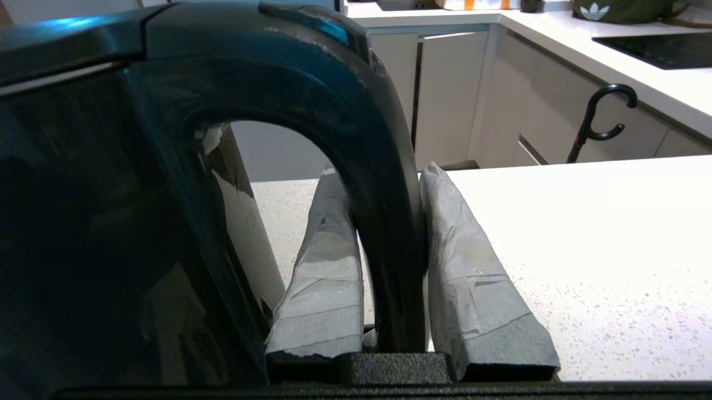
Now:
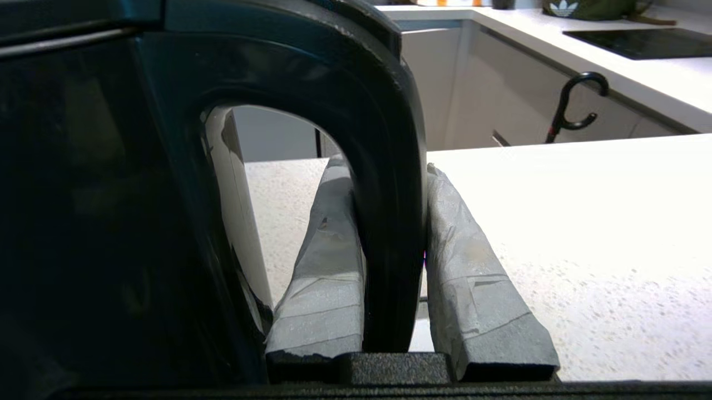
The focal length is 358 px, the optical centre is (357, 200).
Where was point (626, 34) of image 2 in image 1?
[660, 39]
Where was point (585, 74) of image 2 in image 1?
[613, 86]
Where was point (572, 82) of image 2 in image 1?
[599, 93]
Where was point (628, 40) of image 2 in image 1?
[662, 46]
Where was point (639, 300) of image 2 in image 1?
[647, 322]
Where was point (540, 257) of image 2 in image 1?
[557, 278]
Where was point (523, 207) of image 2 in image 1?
[542, 229]
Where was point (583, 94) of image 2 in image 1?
[610, 105]
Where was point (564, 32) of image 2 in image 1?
[593, 38]
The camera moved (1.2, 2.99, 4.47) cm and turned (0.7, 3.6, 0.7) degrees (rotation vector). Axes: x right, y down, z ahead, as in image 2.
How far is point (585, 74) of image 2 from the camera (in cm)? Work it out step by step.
In image 1: (613, 86)
Lens distortion: small
Corrected for the turn = (613, 86) rotated by (-0.7, -3.6, -0.7) degrees = (578, 93)
Shift in y = 93 - 74 = 19 px
Pixels from centre = 93 - 200 = -107 px
Depth = (focal length × move down - pixels from centre × move ahead) / shift = (358 × 2.99 - (-107) × 4.47) / 19 = (1070.42 - (-478.29)) / 19 = 1548.71 / 19 = 81.5 cm
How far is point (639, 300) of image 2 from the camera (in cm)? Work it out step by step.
In image 1: (647, 322)
Lens distortion: small
Corrected for the turn = (647, 322) rotated by (-0.7, -3.6, -0.7) degrees = (614, 318)
Shift in x = 614 - 639 = -25 px
Pixels from centre = 614 - 357 = 257 px
Depth = (focal length × move right - pixels from centre × move ahead) / shift = (358 × 1.2 - 257 × 4.47) / (-25) = (429.6 - 1148.79) / (-25) = -719.19 / (-25) = 28.8 cm
